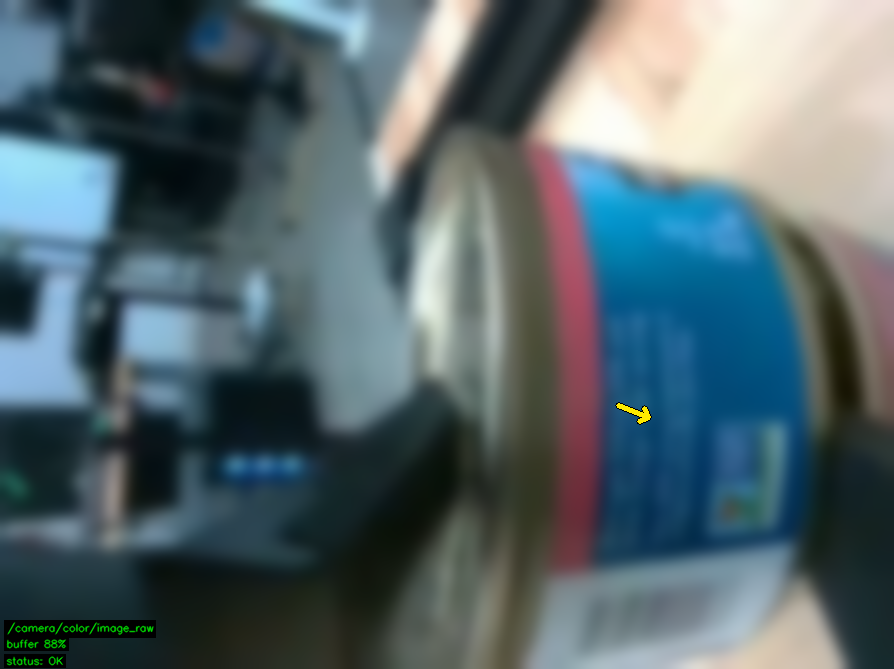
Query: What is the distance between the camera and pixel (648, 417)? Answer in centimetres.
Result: The z-distance from the camera to pixel (648, 417) is 9 centimeters.
